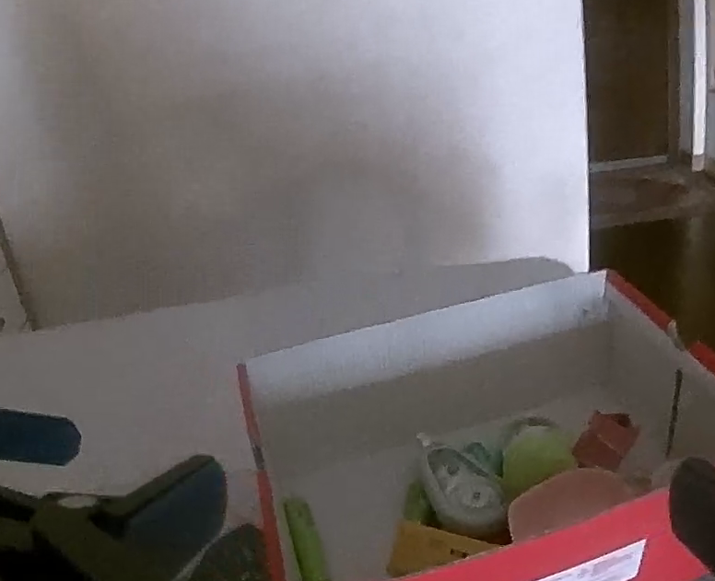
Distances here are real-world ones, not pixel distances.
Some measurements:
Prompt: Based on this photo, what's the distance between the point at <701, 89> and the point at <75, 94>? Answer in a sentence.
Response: Measured in 3D, the distance from the point at <701, 89> to the point at <75, 94> is 8.6 ft.

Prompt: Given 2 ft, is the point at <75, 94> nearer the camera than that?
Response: no

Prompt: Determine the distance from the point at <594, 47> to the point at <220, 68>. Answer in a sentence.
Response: The segment joining the point at <594, 47> and the point at <220, 68> has a length of 6.9 ft.

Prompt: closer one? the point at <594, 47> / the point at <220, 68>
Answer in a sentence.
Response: Looking at the point at <594, 47> and the point at <220, 68>, the camera sits closer to the point at <220, 68>.

